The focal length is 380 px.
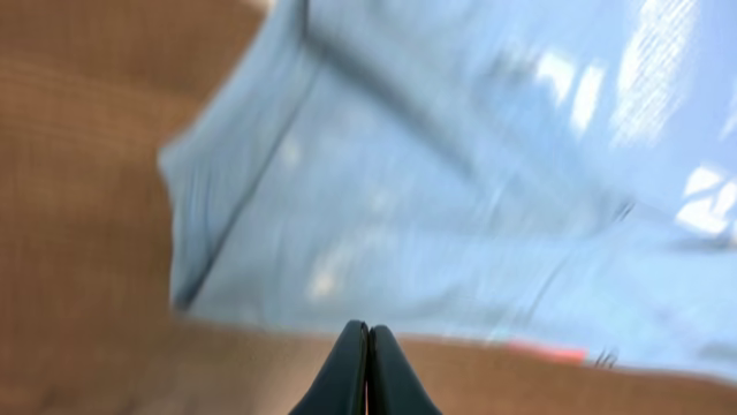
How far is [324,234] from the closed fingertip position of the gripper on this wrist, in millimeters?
124

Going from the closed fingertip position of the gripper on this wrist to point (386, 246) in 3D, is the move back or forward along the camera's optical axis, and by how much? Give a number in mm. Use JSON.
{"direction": "forward", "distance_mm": 128}

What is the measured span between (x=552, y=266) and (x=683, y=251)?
0.107 meters

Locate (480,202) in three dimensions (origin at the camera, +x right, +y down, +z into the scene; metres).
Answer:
(0.069, -0.004, 0.233)

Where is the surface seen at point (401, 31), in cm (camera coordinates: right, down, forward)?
(1.8, -10.2, 21.6)

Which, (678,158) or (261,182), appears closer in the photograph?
(261,182)

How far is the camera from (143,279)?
0.198m

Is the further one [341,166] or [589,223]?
[589,223]

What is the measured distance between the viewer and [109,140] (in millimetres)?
190

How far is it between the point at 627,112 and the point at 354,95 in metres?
0.185

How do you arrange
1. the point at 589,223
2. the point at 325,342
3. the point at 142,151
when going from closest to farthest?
the point at 142,151 → the point at 325,342 → the point at 589,223

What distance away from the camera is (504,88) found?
23.1 centimetres

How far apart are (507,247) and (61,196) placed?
25.1 centimetres

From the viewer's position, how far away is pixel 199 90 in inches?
7.75

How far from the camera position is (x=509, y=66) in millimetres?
230

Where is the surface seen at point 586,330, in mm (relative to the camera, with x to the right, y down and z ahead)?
(149, 84, 255)

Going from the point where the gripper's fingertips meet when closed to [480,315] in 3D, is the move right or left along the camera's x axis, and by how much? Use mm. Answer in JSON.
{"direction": "right", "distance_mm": 72}

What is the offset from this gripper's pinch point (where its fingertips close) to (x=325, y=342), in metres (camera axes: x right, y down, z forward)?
(-0.025, 0.045, 0.124)

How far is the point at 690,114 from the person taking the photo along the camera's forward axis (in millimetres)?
259

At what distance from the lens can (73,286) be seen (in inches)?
7.54

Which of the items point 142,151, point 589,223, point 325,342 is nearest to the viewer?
point 142,151

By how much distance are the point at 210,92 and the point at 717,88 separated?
0.338 metres

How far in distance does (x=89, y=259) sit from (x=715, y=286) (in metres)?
0.411

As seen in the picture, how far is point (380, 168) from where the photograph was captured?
21.9cm

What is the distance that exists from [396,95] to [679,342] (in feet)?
0.898

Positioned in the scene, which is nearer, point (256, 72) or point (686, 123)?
point (256, 72)

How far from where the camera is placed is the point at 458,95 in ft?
0.739
